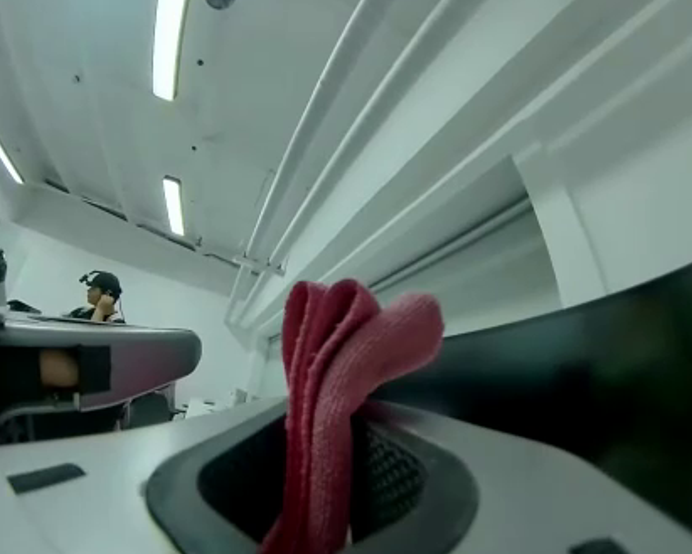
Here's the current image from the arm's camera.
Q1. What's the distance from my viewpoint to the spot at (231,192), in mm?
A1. around 2883 mm

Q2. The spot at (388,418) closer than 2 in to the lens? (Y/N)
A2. N

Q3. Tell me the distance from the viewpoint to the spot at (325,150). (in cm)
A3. around 224.0 cm

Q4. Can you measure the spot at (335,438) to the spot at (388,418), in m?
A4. around 0.020 m

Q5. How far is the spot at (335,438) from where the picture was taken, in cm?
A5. around 7.7 cm

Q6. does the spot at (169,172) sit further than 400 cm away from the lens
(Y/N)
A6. N

